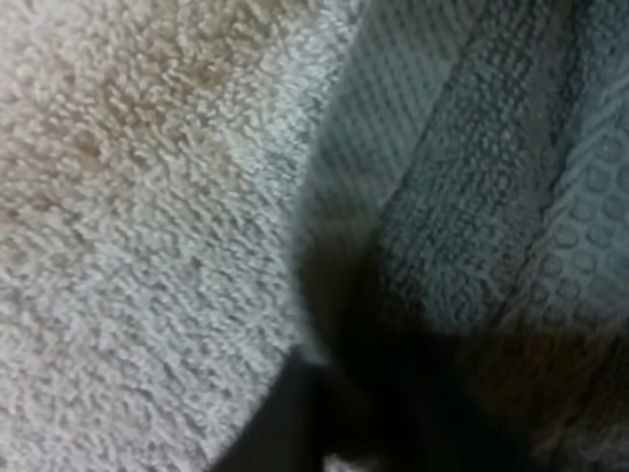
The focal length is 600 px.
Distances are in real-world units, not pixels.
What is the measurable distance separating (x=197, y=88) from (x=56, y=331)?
0.168ft

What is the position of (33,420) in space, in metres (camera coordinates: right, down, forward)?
(-0.055, 0.033, 0.113)

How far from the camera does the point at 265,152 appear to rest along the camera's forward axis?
0.11 metres

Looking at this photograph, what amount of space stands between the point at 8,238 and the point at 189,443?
5.0 centimetres

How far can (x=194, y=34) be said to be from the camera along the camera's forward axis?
104 millimetres

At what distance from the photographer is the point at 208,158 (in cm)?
10.7

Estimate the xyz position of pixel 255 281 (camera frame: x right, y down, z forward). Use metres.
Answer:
(-0.013, 0.006, 0.110)

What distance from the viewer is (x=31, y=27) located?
0.10 m

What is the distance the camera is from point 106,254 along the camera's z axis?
109 millimetres

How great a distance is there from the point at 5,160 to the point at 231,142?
4.0 centimetres

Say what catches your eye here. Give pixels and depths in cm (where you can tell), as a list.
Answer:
- mat (148, 197): 10.8 cm
- ribbed towel hem (491, 197)

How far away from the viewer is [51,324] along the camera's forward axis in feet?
0.36

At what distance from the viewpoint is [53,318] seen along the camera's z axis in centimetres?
11.1

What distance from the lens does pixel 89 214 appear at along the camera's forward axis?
0.11m
